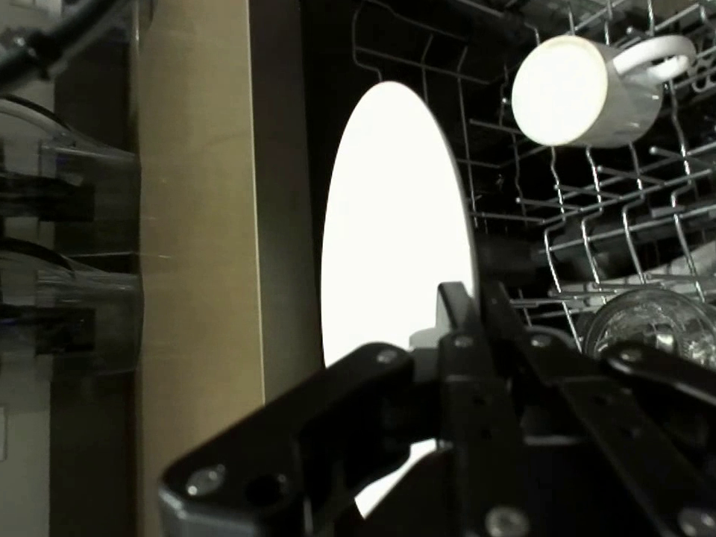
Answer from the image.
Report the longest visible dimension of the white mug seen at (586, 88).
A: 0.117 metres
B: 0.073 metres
A: 0.117 metres

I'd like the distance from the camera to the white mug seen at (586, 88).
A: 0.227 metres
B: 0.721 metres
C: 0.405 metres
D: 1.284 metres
C: 0.405 metres

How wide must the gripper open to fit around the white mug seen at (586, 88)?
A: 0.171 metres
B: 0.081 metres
B: 0.081 metres

